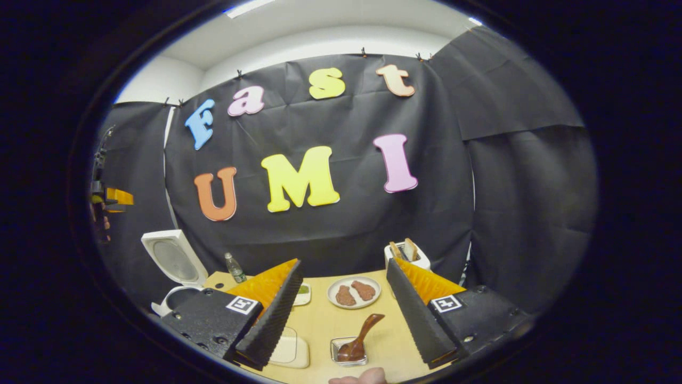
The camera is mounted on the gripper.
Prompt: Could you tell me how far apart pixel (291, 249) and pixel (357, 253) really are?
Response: approx. 0.328 metres

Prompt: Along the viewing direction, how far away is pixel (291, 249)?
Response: approx. 0.796 metres

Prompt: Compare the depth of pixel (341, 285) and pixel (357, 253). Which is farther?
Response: pixel (357, 253)

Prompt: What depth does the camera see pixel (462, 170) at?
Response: approx. 0.785 metres

